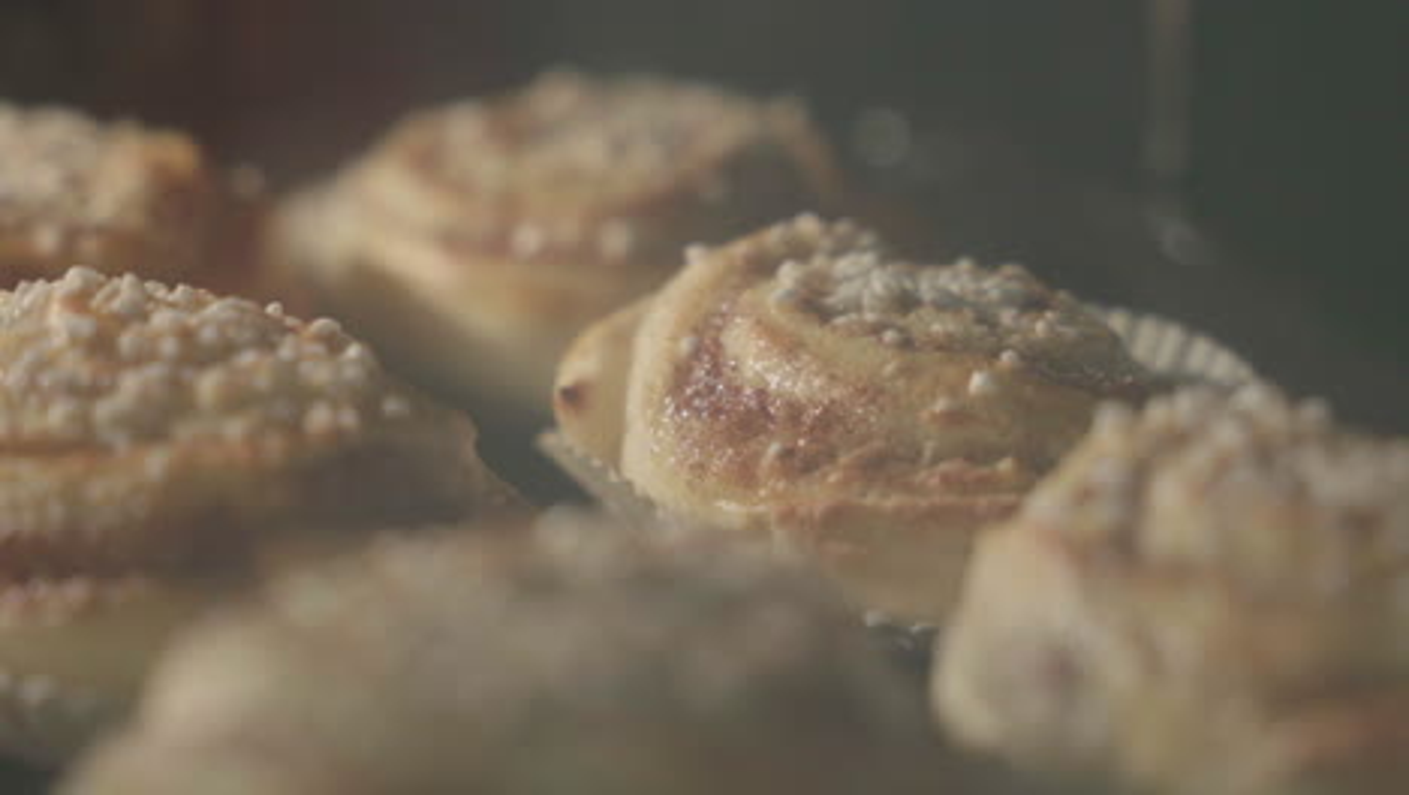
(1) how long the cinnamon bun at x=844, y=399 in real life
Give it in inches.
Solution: 3.5
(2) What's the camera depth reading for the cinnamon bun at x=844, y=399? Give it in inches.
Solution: 13.9
